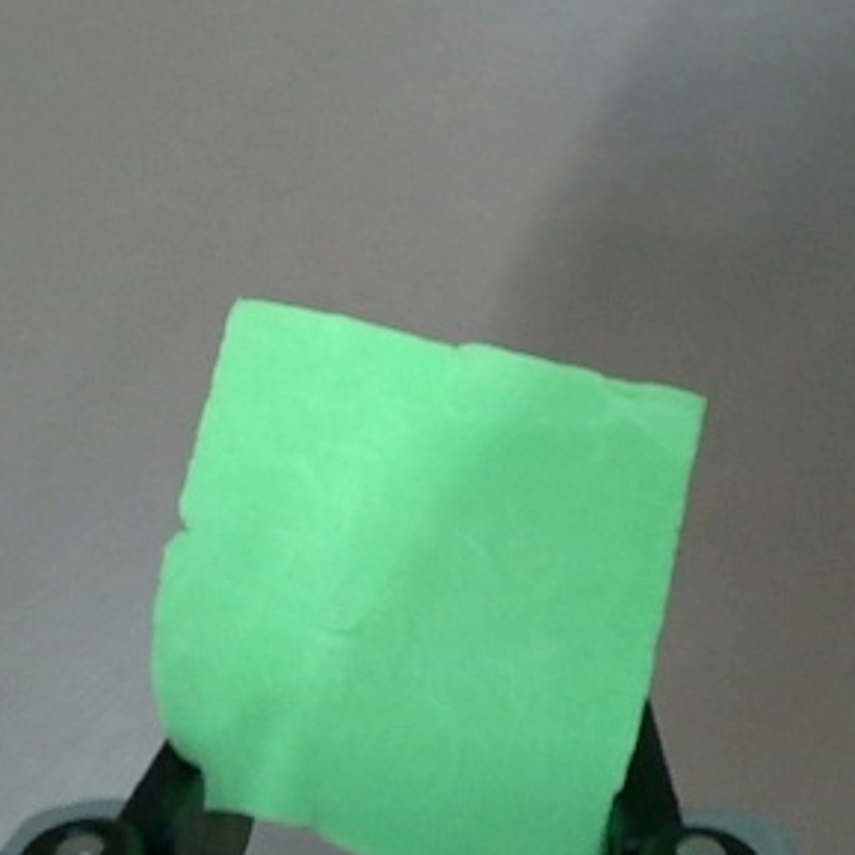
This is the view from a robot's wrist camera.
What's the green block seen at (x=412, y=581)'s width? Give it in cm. 5.7 cm
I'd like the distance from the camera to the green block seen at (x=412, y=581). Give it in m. 0.130 m
